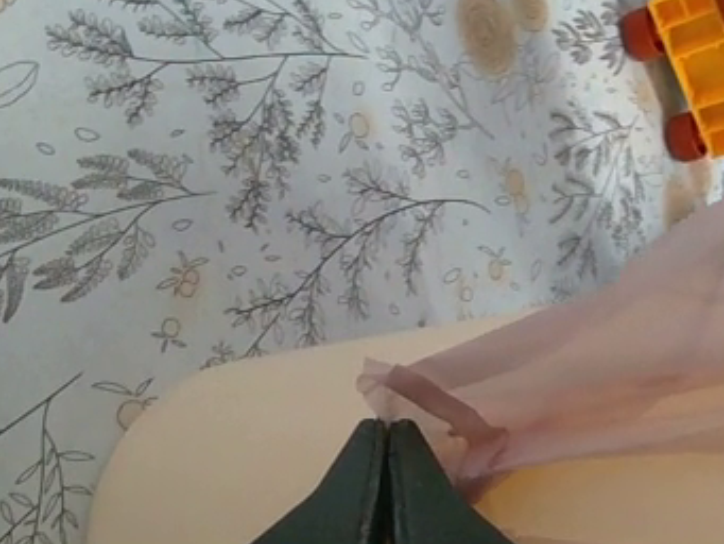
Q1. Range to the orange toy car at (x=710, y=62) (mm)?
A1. I'd say 476 mm.

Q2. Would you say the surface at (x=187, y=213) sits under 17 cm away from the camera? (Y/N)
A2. N.

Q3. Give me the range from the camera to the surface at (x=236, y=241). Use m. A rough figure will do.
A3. Looks like 0.28 m.

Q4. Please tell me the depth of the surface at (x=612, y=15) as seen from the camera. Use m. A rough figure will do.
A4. That's 0.47 m.

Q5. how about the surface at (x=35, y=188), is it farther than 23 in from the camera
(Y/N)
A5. N.

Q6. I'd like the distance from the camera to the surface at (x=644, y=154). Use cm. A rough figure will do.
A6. 48 cm, roughly.

